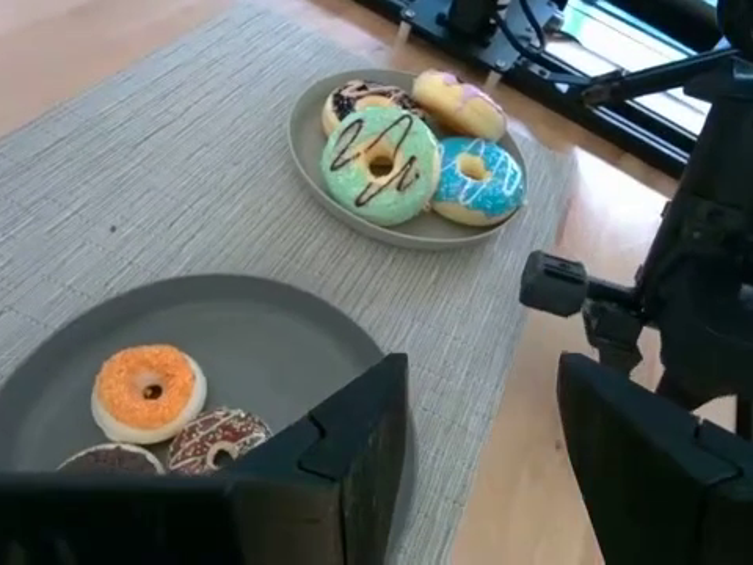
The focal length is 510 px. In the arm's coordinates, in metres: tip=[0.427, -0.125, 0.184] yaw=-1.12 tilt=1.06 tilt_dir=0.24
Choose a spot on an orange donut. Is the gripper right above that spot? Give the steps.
Orange donut: at (151, 386)
Where the gripper would land: (309, 553)
Offset right in the picture ≈ -0.093 m
Offset up in the picture ≈ 0.066 m
Picture right, in the arm's axes = (cos(yaw), sin(yaw)) = (cos(-1.12), sin(-1.12)) = (0.436, -0.900)
Picture up, in the arm's axes = (-sin(yaw), cos(yaw)) = (0.900, 0.436)
Move = offset right * picture right + offset up * picture up = -0.093 * (0.436, -0.900) + 0.066 * (0.900, 0.436) = (0.019, 0.112) m
Target = tip + move = (0.427, -0.125) + (0.019, 0.112) = (0.446, -0.013) m
Length of the move = sqrt(0.019^2 + 0.112^2) = 0.114 m
Lined up (within 0.02 m)? 0.114 >= 0.02, so no
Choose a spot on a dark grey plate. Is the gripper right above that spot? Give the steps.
Dark grey plate: at (429, 233)
Where the gripper would land: (309, 553)
Offset right in the picture ≈ 0.056 m
Offset up in the picture ≈ 0.222 m
Picture right, in the arm's axes = (cos(yaw), sin(yaw)) = (cos(-1.12), sin(-1.12)) = (0.436, -0.900)
Picture up, in the arm's axes = (-sin(yaw), cos(yaw)) = (0.900, 0.436)
Move = offset right * picture right + offset up * picture up = 0.056 * (0.436, -0.900) + 0.222 * (0.900, 0.436) = (0.224, 0.046) m
Target = tip + move = (0.427, -0.125) + (0.224, 0.046) = (0.651, -0.079) m
Length of the move = sqrt(0.224^2 + 0.046^2) = 0.229 m
Lined up (within 0.02 m)? 0.229 >= 0.02, so no
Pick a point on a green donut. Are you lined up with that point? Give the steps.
Green donut: at (380, 134)
Where the gripper would land: (309, 553)
Offset right in the picture ≈ 0.000 m
Offset up in the picture ≈ 0.251 m
Picture right, in the arm's axes = (cos(yaw), sin(yaw)) = (cos(-1.12), sin(-1.12)) = (0.436, -0.900)
Picture up, in the arm's axes = (-sin(yaw), cos(yaw)) = (0.900, 0.436)
Move = offset right * picture right + offset up * picture up = 0.000 * (0.436, -0.900) + 0.251 * (0.900, 0.436) = (0.226, 0.109) m
Target = tip + move = (0.427, -0.125) + (0.226, 0.109) = (0.653, -0.016) m
Length of the move = sqrt(0.226^2 + 0.109^2) = 0.251 m
Lined up (within 0.02 m)? 0.251 >= 0.02, so no
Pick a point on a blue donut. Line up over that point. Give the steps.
Blue donut: at (482, 185)
Where the gripper would land: (309, 553)
Offset right in the picture ≈ 0.087 m
Offset up in the picture ≈ 0.250 m
Picture right, in the arm's axes = (cos(yaw), sin(yaw)) = (cos(-1.12), sin(-1.12)) = (0.436, -0.900)
Picture up, in the arm's axes = (-sin(yaw), cos(yaw)) = (0.900, 0.436)
Move = offset right * picture right + offset up * picture up = 0.087 * (0.436, -0.900) + 0.250 * (0.900, 0.436) = (0.263, 0.031) m
Target = tip + move = (0.427, -0.125) + (0.263, 0.031) = (0.690, -0.094) m
Length of the move = sqrt(0.263^2 + 0.031^2) = 0.265 m
Already lined up (within 0.02 m)? 0.265 >= 0.02, so no
